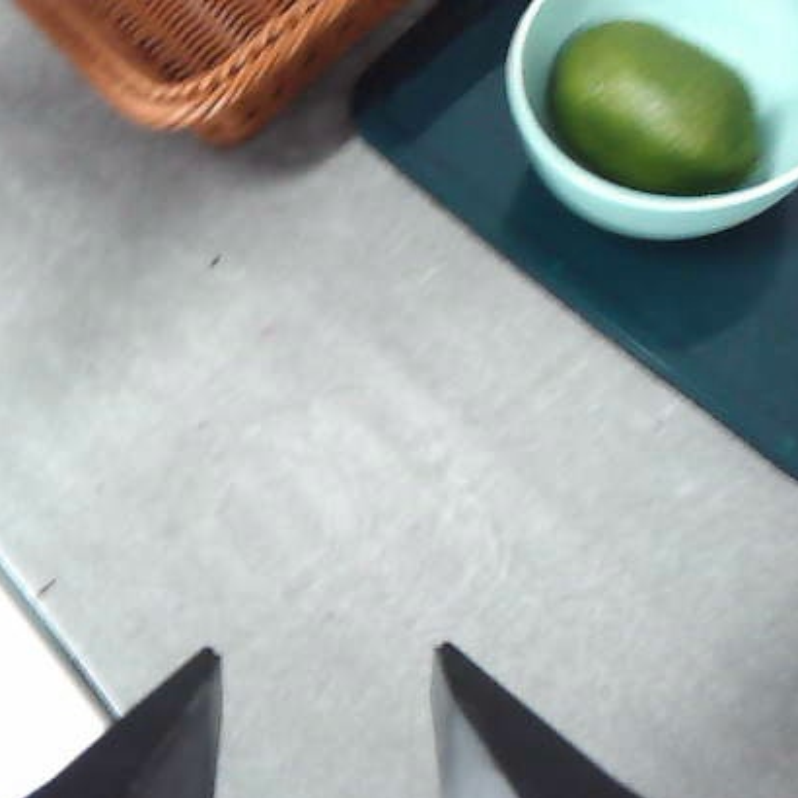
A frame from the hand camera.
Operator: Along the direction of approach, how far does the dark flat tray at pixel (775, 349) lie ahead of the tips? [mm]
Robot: 217
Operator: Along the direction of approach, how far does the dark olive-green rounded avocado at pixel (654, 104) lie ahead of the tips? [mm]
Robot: 237
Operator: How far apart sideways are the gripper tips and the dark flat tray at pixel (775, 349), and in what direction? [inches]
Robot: 6.6 to the right
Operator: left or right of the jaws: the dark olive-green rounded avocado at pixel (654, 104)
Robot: right
